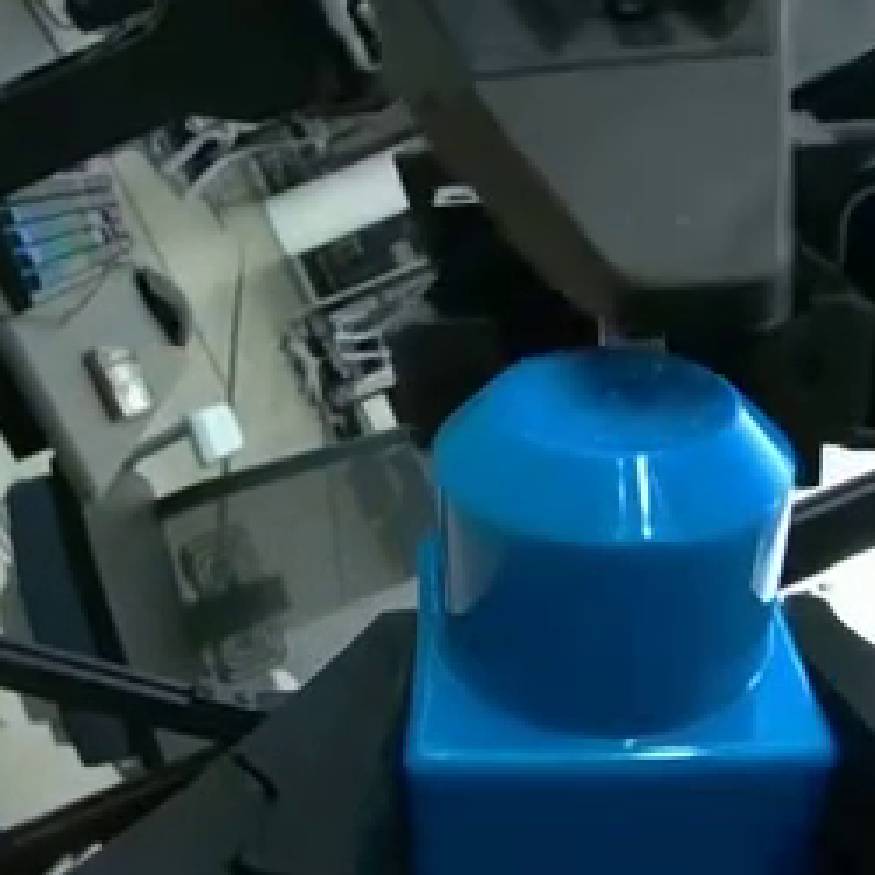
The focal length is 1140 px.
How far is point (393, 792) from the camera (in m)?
0.080
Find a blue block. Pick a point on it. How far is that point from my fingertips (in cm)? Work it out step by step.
Where the fingertips would meet: pixel (580, 653), depth ≈ 11.0 cm
Blue block: pixel (617, 743), depth ≈ 7.7 cm
Ahead = object depth − fingertip depth = 7.7 − 11.0 = -3.3 cm
Right of the fingertips ≈ 0.0 cm
Down from the fingertips ≈ 0.1 cm
Straight-line distance = √(ahead² + right² + down²) = √((-3.3)² + 0.0² + 0.1²) = 3.3 cm
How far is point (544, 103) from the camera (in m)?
0.088
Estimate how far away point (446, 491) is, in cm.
8.1
